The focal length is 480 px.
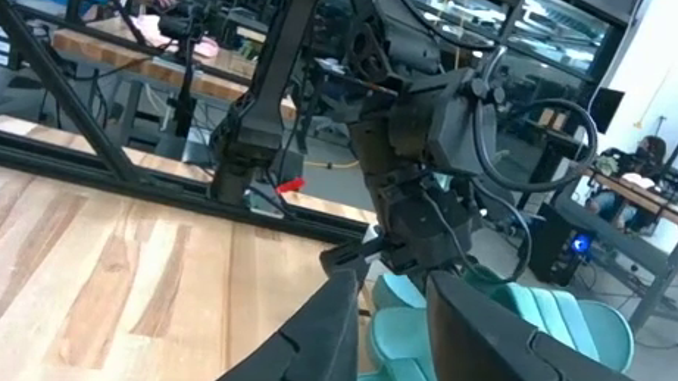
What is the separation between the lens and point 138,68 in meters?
1.55

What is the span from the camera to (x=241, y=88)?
1.63m

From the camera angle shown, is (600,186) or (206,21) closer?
(206,21)

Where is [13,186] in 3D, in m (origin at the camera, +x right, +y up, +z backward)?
(-0.390, 0.005, -0.589)

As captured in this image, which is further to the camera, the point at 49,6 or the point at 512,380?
the point at 49,6

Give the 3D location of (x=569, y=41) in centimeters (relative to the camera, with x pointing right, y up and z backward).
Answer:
(253.1, 162.6, -518.9)

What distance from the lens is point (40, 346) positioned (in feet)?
1.25

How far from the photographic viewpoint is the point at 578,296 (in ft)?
10.67

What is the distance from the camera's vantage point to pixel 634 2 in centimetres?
504.0

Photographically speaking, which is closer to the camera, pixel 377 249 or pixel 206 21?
pixel 377 249

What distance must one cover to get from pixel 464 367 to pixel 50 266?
49.5 centimetres

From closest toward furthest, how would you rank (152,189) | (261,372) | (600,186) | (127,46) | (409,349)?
(261,372), (409,349), (152,189), (127,46), (600,186)

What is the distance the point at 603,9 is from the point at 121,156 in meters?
5.68

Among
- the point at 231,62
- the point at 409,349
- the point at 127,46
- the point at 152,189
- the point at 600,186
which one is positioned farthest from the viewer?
the point at 600,186

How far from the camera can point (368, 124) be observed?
39.5cm

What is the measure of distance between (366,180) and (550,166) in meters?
4.08

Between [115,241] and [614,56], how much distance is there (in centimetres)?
591.2

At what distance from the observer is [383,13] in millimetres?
412

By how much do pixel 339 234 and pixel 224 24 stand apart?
1.36 m

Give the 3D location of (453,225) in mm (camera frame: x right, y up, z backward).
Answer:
(93, -29, -385)

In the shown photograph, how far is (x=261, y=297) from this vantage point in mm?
549

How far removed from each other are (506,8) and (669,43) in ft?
5.75

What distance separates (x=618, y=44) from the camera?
17.010 ft
